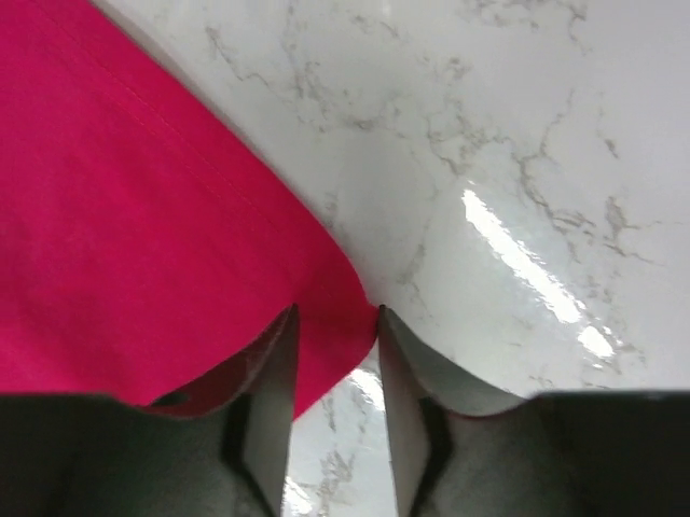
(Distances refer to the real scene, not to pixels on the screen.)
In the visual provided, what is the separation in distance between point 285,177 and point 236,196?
0.72 inches

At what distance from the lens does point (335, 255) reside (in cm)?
14.8

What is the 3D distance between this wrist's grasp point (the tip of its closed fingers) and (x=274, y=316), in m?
0.024

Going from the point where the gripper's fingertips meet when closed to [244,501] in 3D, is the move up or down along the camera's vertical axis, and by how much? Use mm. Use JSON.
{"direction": "down", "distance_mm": 20}

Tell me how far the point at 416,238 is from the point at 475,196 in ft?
0.079

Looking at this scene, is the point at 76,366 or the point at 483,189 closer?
the point at 483,189

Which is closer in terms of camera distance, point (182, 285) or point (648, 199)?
point (648, 199)

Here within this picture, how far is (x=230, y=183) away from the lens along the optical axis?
148 mm

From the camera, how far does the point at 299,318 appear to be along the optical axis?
0.145 meters

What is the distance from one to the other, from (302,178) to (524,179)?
74 millimetres

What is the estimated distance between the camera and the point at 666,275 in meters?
0.135

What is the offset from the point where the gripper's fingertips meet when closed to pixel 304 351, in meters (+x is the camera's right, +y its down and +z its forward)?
(-0.012, 0.013, 0.007)

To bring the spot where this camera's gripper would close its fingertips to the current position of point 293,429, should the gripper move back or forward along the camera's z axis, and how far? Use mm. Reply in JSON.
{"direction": "forward", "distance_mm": 19}

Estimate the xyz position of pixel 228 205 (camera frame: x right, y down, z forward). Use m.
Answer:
(-0.041, -0.019, 0.149)

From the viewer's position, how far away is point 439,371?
0.294 ft

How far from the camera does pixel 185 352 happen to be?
0.163 m

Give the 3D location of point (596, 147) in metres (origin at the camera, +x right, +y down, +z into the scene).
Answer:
(0.080, -0.035, 0.131)

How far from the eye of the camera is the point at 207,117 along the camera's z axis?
14.6 centimetres

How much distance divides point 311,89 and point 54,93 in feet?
0.310

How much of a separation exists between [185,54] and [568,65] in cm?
12.6

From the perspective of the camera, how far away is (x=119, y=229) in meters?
0.157

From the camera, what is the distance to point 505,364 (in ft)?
0.489

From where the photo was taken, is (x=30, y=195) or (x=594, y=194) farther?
(x=30, y=195)

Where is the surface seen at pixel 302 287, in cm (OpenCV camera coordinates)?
(-1.5, 1.0, 15.1)
